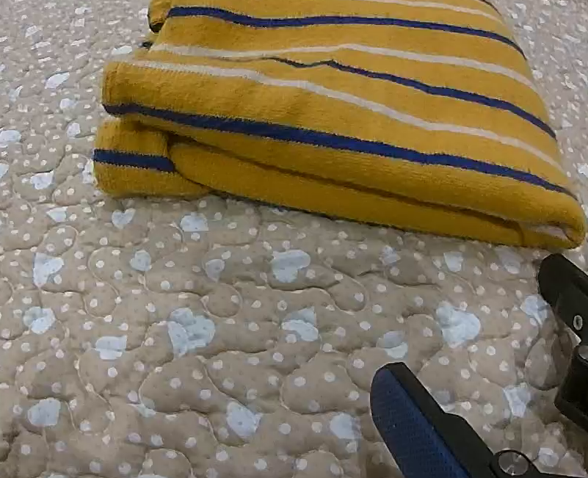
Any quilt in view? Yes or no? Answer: Yes.
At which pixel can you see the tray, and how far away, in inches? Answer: Not found.
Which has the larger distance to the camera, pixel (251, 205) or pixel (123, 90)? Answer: pixel (251, 205)
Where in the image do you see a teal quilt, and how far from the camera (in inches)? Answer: Not found.
